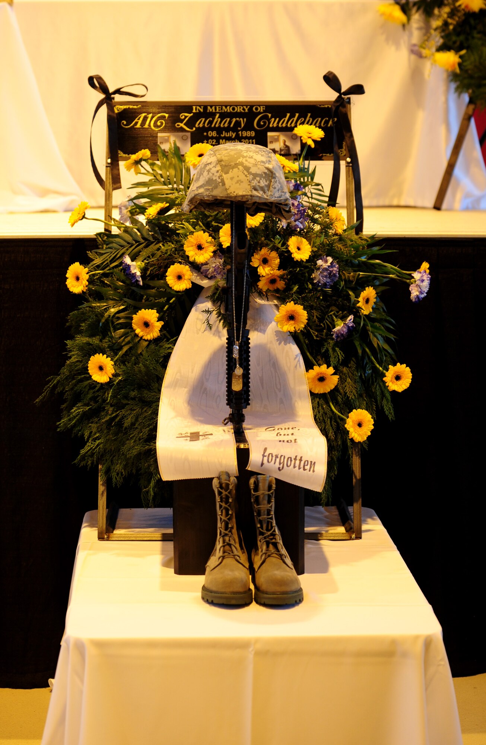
> I want to know how far the black ribbon bow at column 349, row 140 is from the camera.
[A] 1.90 m
[B] 3.14 m
B
> What's the range from the camera to the combat boot at column 226, row 551?
[A] 1.05 m
[B] 2.59 m
[C] 1.65 m
[D] 0.67 m
B
> How far off is the ball chain necklace at column 237, row 342 from the black ribbon bow at column 349, row 140?
[A] 1.61 m
[B] 0.77 m
[C] 0.37 m
B
> Looking at this photo, what's the depth of the camouflage helmet?
[A] 1.16 m
[B] 5.41 m
[C] 11.71 m
[D] 2.50 m
D
> Okay, how far behind the pair of combat boots at column 235, row 555 does the floral arrangement at column 165, row 293 sit?
[A] 0.40 m
[B] 0.28 m
[C] 0.20 m
A
> If I'm looking through this camera, how far away is the ball chain necklace?
[A] 1.27 m
[B] 2.71 m
B
